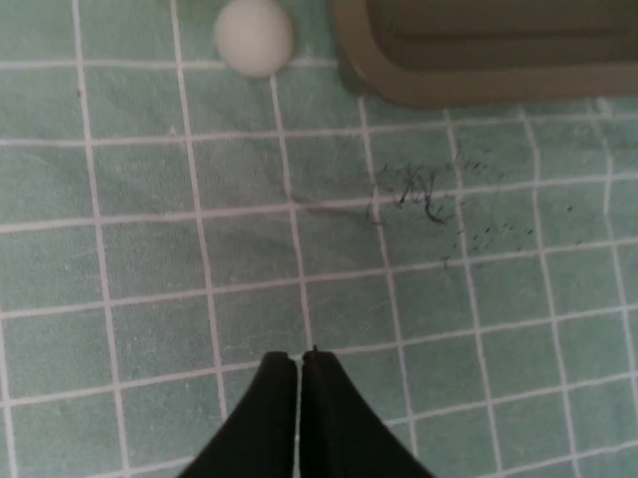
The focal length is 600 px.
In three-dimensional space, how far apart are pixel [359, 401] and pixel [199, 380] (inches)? 8.0 in
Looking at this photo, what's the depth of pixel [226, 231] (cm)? 29.5 cm
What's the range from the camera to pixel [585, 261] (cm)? 35.2 cm
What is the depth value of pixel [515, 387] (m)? 0.330 m
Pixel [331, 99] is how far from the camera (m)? 0.320 m
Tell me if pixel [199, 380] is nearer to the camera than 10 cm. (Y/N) N
